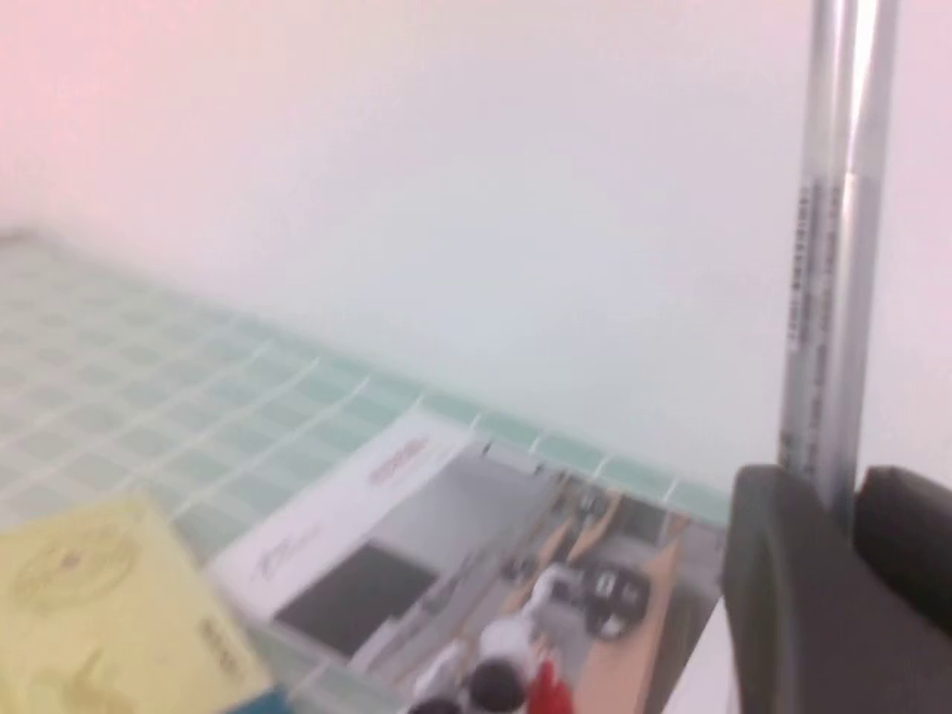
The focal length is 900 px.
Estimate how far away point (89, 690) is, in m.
0.389
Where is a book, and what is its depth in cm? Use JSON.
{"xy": [451, 564], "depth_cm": 51.1}
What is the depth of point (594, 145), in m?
0.545
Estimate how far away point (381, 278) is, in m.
0.678
